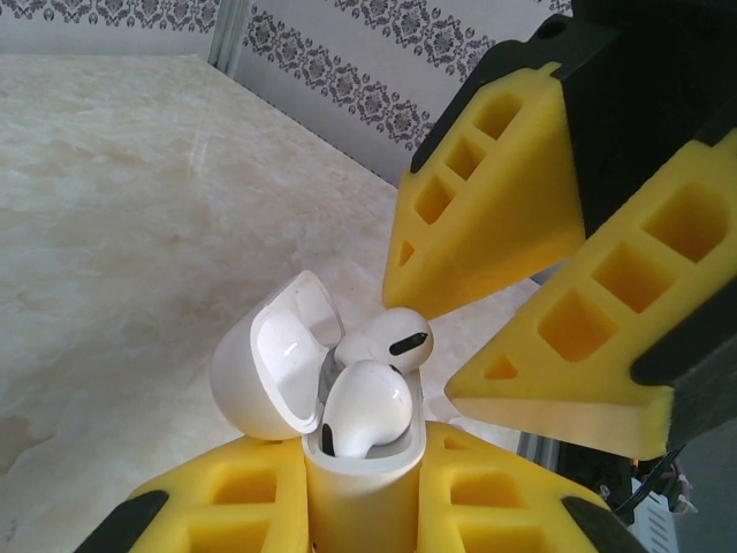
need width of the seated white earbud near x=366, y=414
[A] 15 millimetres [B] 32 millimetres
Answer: A
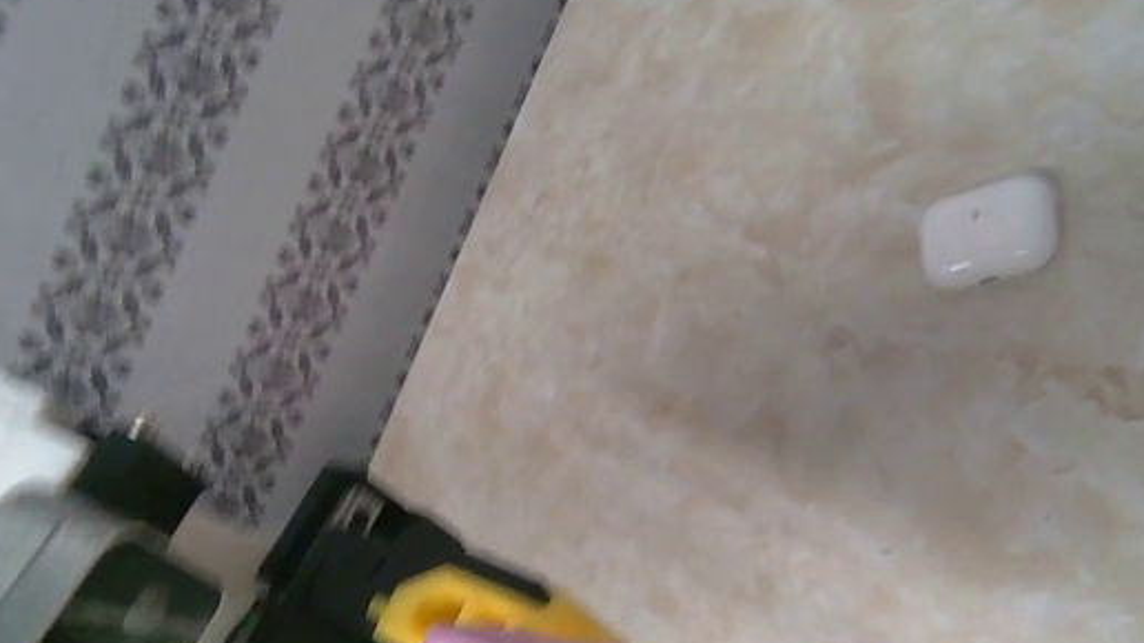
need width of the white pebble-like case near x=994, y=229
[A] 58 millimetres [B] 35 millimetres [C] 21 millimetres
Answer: A
